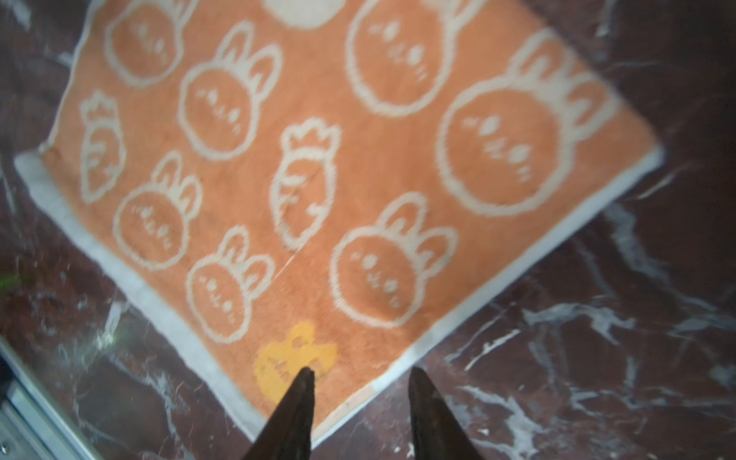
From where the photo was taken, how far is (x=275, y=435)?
64 millimetres

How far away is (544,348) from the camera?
12.2 centimetres

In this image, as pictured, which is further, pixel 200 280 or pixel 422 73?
pixel 200 280

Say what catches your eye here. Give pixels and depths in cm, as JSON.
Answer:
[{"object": "towel", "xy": [318, 179], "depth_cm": 13.6}]

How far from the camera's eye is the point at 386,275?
135mm

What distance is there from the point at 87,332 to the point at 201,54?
215 mm

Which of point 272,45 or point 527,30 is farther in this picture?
point 272,45

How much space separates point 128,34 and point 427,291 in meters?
0.222

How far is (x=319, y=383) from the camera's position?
15.4 centimetres

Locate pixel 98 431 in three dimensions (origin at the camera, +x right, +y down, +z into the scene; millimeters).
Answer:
(-217, 157, 216)

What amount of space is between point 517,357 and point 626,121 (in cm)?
10.5

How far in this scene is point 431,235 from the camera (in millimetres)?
127

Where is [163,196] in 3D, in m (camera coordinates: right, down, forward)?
(-0.124, -0.021, 0.165)

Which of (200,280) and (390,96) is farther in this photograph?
(200,280)

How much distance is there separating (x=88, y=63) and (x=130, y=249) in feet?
0.374

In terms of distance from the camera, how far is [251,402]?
17.0 cm

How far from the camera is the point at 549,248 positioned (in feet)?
0.380

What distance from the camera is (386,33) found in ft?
0.392
